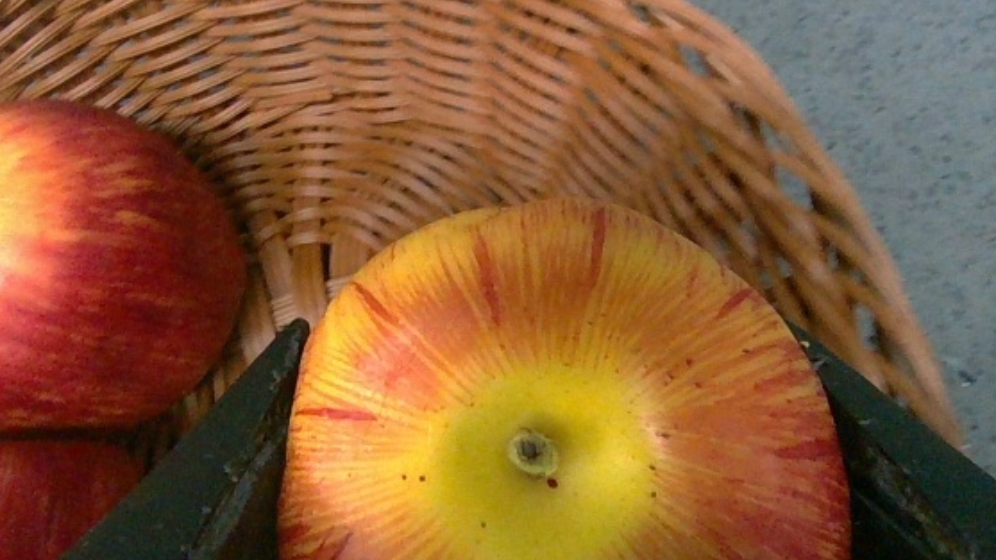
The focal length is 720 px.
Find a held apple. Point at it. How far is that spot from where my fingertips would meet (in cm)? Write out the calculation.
Where the fingertips would meet: at (525, 332), depth ~ 10.2 cm
Held apple: at (562, 430), depth ~ 7.0 cm
Ahead = object depth - fingertip depth = 7.0 - 10.2 = -3.2 cm
Right of the fingertips ~ 0.1 cm
Down from the fingertips ~ 0.3 cm
Total distance = sqrt(ahead**2 + right**2 + down**2) = sqrt((-3.2)**2 + 0.1**2 + 0.3**2) = 3.2 cm
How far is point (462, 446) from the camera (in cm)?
6.9
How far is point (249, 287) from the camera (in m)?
0.19
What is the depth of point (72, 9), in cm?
16.9
